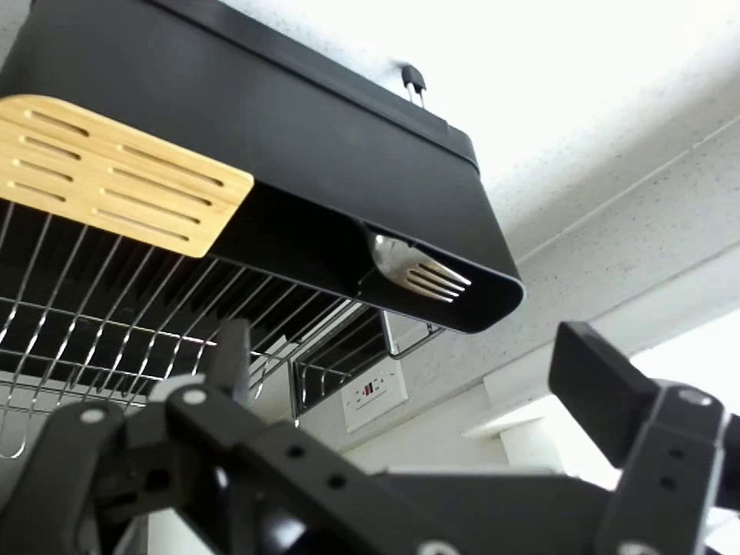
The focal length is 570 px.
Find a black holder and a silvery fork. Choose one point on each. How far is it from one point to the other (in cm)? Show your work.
Black holder: at (274, 123), depth ≈ 28.3 cm
Silvery fork: at (416, 266), depth ≈ 31.1 cm
Offset in the image plane ≈ 10.5 cm
Depth offset = 31.1 - 28.3 = 2.8 cm
Distance = √(offset in the image plane² + depth offset²) = √(10.5² + 2.8²) = 10.9 cm
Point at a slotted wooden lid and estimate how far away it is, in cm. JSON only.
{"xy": [108, 173], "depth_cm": 23.7}
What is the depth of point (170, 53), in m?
0.269
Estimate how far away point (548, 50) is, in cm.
42.3
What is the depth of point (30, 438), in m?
0.914
